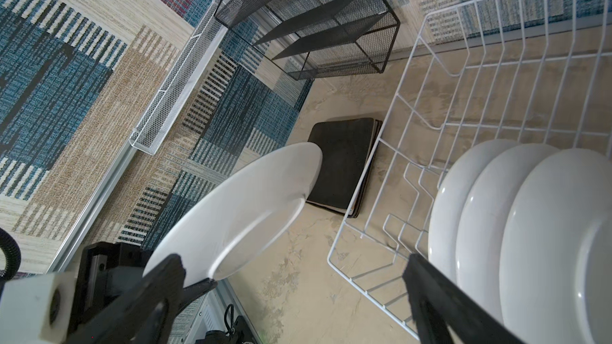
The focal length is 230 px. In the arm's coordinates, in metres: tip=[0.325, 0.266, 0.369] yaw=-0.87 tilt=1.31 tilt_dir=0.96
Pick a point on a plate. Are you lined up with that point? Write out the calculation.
Plate: at (496, 186)
Spot straight below the gripper: (491, 328)
Error right in the picture: about 0.079 m
Error up in the picture: about 0.076 m
Picture right, in the arm's axes = (cos(yaw), sin(yaw)) = (cos(-0.87), sin(-0.87)) = (0.645, -0.764)
Picture up, in the arm's axes = (-sin(yaw), cos(yaw)) = (0.764, 0.645)
Move = error right * picture right + error up * picture up = 0.079 * (0.645, -0.764) + 0.076 * (0.764, 0.645) = (0.109, -0.011) m
Goal = tip + move = (0.325, 0.266) + (0.109, -0.011) = (0.434, 0.255) m
Distance to move = sqrt(0.109^2 + (-0.011)^2) = 0.110 m
Lined up (within 0.02 m)? 0.110 >= 0.02, so no
